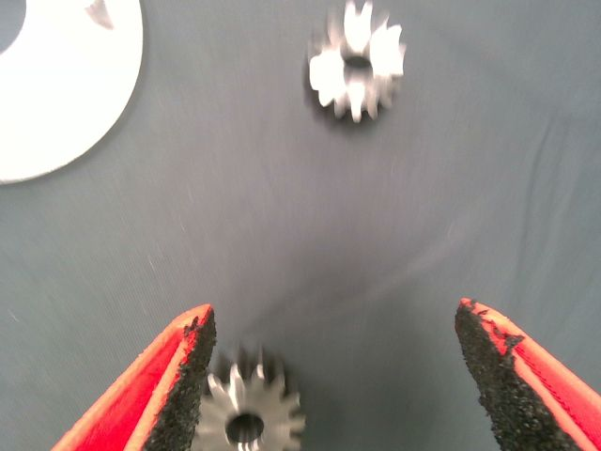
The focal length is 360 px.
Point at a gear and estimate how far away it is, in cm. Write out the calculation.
Pixel: (355, 68)
Edges: (336, 116), (371, 28)
Size in the image = √((371 - 336)² + (116 - 28)²) = 95 px
Physical size ≈ 4.8 cm
Distance = focal length × physical size / size in the image = 360 × 4.8 / 95 = 18.2 cm
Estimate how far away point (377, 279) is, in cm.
18.2
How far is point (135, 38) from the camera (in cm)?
15.6
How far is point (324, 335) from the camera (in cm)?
17.4
